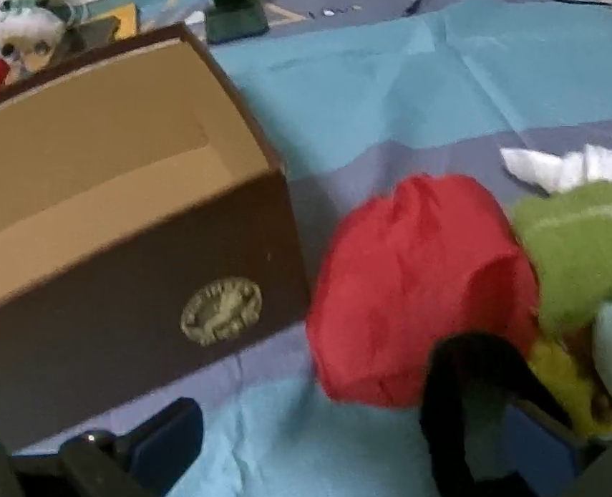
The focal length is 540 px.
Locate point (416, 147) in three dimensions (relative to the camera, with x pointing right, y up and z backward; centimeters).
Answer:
(8.2, 7.6, -38.7)

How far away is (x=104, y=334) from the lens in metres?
0.24

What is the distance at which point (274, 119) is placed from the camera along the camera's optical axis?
432 millimetres

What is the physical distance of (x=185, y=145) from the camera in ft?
1.22

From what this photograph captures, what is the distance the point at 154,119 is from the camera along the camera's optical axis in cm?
35.1

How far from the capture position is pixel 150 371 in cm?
26.6

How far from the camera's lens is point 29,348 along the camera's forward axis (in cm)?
22.3

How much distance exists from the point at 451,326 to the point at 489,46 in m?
0.36

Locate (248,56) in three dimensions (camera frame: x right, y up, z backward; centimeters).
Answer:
(-6.0, 19.1, -50.8)

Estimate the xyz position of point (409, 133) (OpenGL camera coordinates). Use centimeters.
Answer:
(7.9, 8.9, -39.8)

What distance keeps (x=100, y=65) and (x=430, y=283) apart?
0.25 metres

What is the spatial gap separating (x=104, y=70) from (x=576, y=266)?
300mm

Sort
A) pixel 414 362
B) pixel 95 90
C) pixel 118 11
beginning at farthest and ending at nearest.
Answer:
pixel 118 11, pixel 95 90, pixel 414 362

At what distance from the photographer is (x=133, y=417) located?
0.27m

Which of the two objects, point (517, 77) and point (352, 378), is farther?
point (517, 77)

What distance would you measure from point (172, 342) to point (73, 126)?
17.7cm

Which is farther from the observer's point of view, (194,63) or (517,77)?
(517,77)

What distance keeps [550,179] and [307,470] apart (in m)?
0.21

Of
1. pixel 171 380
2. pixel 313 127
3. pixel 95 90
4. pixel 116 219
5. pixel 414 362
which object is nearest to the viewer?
pixel 414 362

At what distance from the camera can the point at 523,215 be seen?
0.24 metres

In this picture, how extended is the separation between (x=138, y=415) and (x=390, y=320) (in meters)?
0.14

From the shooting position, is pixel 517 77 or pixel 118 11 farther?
pixel 118 11

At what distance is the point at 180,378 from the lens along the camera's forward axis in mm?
280
